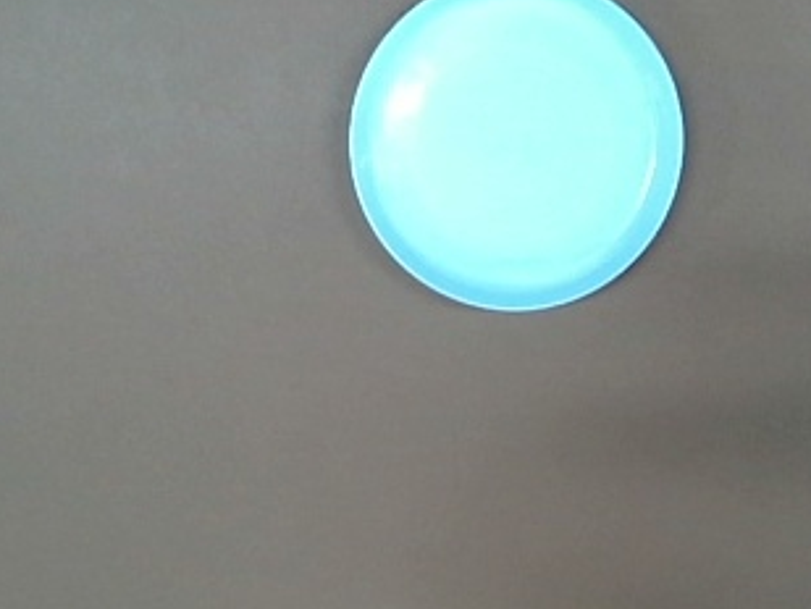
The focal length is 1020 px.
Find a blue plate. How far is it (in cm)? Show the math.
Position in the image: (515, 132)
Endpoints: (367, 216), (665, 67)
Apparent size = sqrt((665 - 367)^2 + (216 - 67)^2) = 333 px
Real size: about 18.6 cm
Depth = focal length * real size / apparent size = 1020 * 18.6 / 333 = 57.0 cm
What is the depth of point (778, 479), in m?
0.618
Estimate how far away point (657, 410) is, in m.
0.611
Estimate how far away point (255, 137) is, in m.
0.585
